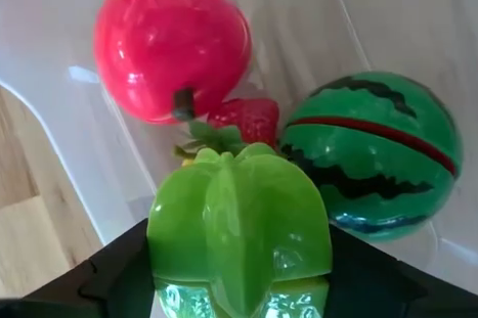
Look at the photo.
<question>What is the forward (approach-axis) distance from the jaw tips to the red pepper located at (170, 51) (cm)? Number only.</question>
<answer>2.7</answer>
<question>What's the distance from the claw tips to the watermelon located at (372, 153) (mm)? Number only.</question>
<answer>53</answer>
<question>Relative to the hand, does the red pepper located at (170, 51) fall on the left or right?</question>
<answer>left</answer>
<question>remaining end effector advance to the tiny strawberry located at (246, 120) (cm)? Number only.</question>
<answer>3.7</answer>
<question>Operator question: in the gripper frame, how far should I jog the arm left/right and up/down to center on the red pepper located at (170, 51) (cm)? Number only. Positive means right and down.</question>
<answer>(-2.3, -5.7)</answer>
